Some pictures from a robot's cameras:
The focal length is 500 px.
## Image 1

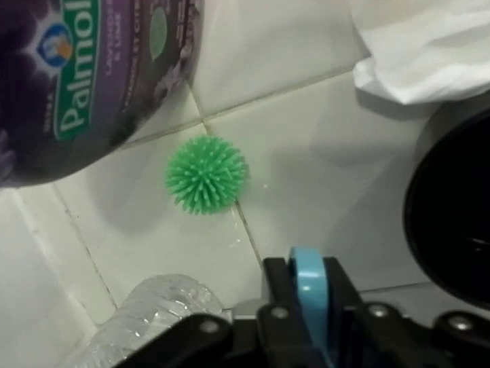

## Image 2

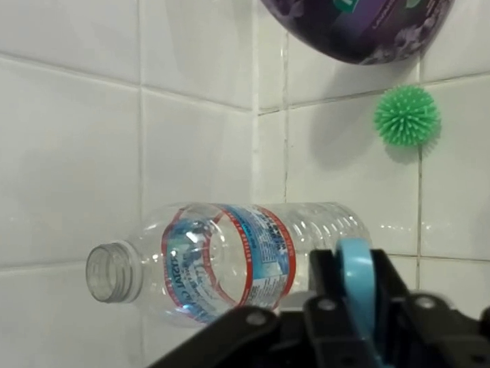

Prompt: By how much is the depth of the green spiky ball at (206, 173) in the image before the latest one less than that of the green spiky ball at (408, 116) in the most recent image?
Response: 6.9 cm

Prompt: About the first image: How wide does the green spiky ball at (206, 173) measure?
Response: approx. 3.7 cm

